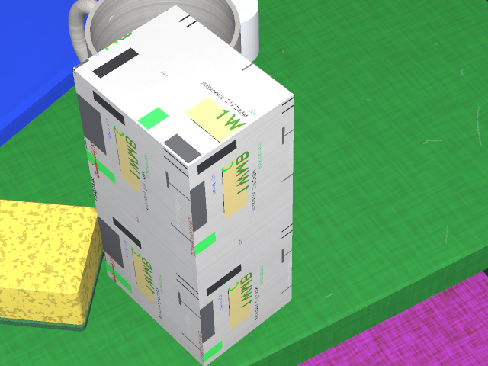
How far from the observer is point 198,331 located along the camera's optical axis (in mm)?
715

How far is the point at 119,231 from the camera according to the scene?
0.725 meters

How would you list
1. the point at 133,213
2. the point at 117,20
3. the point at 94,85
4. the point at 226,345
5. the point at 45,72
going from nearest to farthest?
1. the point at 94,85
2. the point at 133,213
3. the point at 226,345
4. the point at 117,20
5. the point at 45,72

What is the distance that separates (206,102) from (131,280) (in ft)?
0.531

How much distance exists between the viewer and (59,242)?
74.8cm

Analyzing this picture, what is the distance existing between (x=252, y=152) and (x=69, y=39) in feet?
1.014

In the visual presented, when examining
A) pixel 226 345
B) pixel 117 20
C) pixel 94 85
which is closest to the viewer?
pixel 94 85

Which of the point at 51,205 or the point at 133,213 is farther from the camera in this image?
the point at 51,205

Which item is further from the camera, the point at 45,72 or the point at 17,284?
the point at 45,72

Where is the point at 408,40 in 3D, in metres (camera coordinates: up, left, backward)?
(0.098, -0.113, -0.906)

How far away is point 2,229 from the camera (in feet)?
2.477

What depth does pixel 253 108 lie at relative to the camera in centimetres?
62.8

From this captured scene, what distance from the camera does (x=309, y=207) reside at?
813mm

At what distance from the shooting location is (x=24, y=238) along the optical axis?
0.751 metres

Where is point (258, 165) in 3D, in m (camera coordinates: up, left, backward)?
(0.009, -0.007, -0.651)

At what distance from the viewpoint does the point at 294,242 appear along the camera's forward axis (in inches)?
31.32

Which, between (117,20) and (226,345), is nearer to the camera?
(226,345)

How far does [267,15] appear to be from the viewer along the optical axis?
3.034 feet

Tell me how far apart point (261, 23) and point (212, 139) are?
31.8 centimetres

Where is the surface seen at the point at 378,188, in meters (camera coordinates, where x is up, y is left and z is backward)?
(-0.004, -0.084, -0.822)

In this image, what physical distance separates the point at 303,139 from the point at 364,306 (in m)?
0.134

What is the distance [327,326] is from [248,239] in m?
0.100

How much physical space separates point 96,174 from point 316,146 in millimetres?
189
